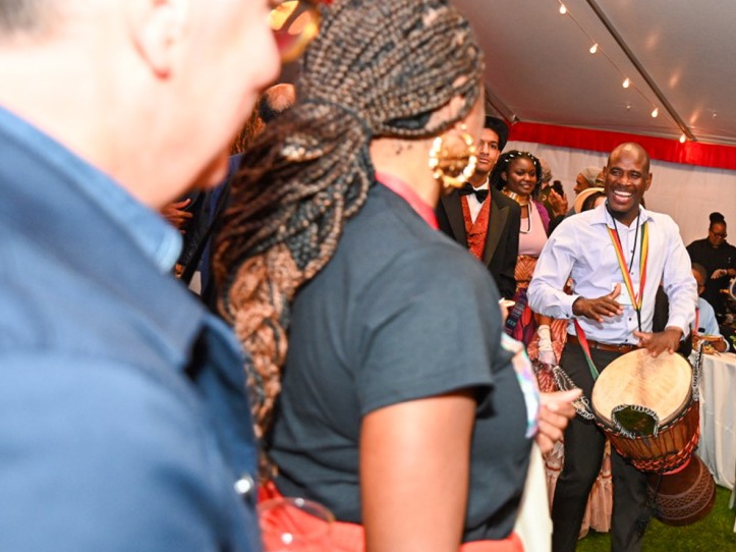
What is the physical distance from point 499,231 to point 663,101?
5.68 meters

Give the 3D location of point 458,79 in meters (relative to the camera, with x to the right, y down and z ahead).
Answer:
(0.16, -0.35, 1.59)

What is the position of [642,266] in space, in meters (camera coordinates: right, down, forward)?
(1.39, -0.05, 4.46)

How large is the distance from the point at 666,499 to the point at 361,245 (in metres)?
3.32

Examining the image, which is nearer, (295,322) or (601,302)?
(295,322)

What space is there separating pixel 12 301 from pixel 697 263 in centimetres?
963

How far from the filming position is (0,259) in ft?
1.87

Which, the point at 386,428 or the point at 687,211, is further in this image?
the point at 687,211

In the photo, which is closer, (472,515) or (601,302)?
(472,515)

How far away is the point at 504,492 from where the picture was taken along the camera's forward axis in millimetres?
1568

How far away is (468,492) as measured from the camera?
1521mm

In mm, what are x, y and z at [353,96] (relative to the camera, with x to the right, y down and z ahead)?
(-24, -303, 1512)

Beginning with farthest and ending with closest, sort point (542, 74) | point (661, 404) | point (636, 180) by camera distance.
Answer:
point (542, 74), point (636, 180), point (661, 404)

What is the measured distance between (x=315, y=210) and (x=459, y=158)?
0.32 m

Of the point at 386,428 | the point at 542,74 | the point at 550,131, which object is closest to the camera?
the point at 386,428

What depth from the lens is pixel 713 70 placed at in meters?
8.35

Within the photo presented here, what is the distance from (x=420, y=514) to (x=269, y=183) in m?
0.61

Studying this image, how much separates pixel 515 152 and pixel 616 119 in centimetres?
538

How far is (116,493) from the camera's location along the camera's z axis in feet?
1.75

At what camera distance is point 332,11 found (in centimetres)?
159

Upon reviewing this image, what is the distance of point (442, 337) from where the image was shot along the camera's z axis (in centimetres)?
134

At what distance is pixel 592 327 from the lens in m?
4.35

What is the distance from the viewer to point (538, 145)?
13.1m
